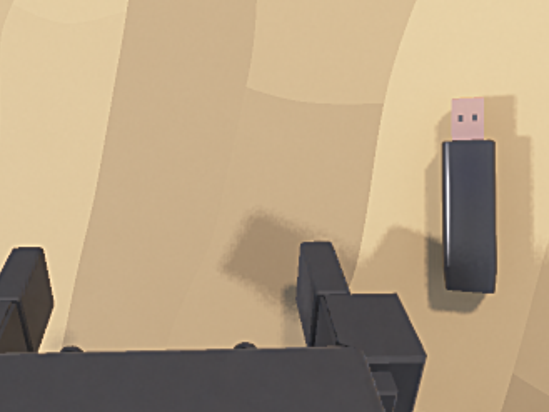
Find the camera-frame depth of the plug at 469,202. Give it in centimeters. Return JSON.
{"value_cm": 15.2}
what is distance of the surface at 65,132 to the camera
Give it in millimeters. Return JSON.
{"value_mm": 208}
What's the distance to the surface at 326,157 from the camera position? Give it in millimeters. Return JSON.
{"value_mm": 176}
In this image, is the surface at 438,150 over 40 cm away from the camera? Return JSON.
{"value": false}
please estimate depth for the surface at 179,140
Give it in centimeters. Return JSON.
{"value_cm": 19.2}
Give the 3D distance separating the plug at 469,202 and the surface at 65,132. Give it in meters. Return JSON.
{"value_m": 0.152}
